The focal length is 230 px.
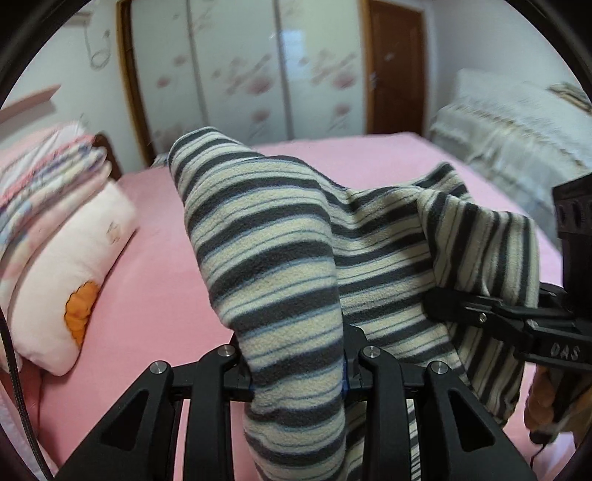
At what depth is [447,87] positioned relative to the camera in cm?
147.0

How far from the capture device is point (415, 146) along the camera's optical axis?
3.323ft

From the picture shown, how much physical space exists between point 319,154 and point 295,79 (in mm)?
942

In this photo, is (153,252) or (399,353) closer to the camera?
(399,353)

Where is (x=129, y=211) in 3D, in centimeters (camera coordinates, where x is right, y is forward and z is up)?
(-51.0, 56.2, 12.4)

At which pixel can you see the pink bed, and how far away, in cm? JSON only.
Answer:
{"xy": [155, 281], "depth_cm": 47.3}

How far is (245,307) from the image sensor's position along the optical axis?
7.0cm

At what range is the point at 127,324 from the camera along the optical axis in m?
0.38

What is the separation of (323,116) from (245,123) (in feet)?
2.06

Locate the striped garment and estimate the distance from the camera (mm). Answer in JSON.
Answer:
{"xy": [281, 266], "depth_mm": 72}

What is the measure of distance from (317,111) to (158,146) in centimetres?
136.7

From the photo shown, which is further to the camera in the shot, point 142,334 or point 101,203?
point 101,203

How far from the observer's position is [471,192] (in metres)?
0.63

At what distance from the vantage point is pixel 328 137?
1.73 m

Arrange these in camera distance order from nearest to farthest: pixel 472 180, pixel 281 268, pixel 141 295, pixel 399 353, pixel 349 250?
pixel 281 268
pixel 399 353
pixel 349 250
pixel 141 295
pixel 472 180

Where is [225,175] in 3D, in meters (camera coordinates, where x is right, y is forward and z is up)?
(-0.026, 0.080, 0.028)

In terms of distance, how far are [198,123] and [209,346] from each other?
175.9cm

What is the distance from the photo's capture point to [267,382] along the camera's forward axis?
65 millimetres

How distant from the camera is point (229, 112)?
58.21 inches
